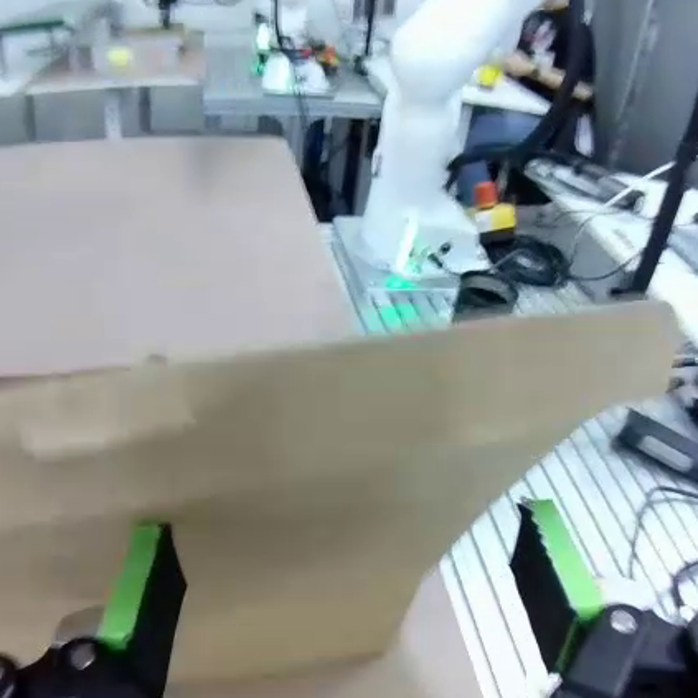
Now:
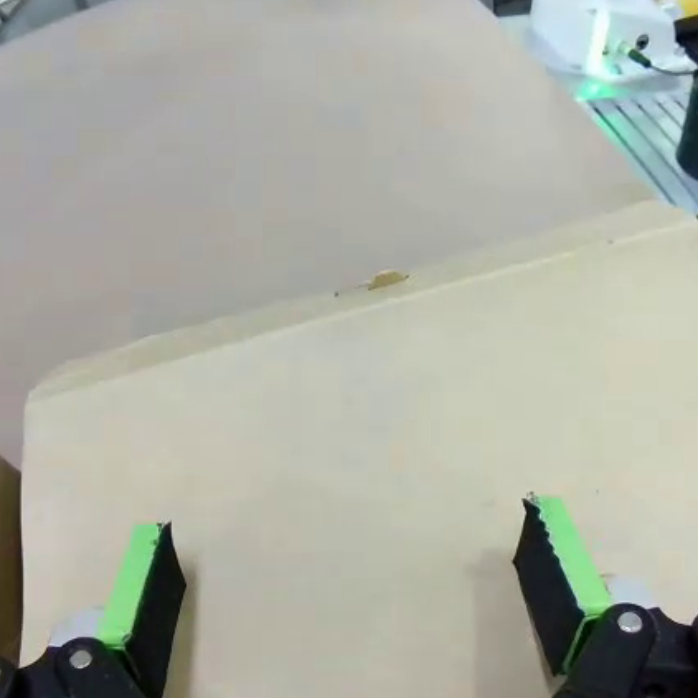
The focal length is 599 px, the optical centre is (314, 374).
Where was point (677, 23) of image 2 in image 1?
[484, 234]
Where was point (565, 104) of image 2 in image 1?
[329, 289]
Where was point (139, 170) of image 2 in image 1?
[45, 283]
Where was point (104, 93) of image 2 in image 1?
[33, 221]
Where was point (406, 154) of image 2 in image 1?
[211, 307]
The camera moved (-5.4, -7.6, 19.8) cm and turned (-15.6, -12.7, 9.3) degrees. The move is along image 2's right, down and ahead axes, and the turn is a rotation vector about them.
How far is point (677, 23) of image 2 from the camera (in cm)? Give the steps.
In image 1: (484, 234)
Lens distortion: too large to triangulate
Depth ≈ 60.6 cm
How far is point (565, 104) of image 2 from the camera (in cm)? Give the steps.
In image 1: (329, 289)
Lens distortion: too large to triangulate
Depth ≈ 36.0 cm
